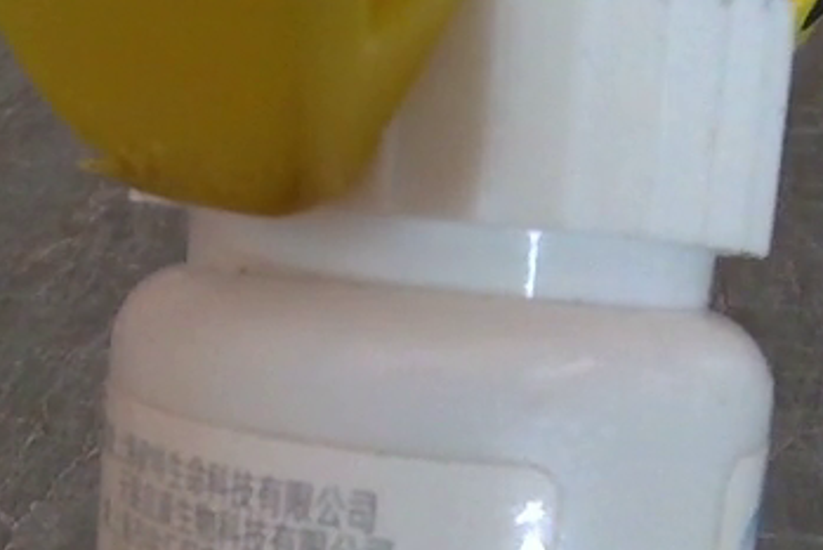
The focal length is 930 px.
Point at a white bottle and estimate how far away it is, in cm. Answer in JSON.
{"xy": [435, 452], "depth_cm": 4.9}
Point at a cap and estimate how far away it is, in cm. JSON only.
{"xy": [604, 88], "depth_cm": 5.0}
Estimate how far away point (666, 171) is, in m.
0.05
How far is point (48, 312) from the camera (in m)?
0.31
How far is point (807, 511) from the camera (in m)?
0.24
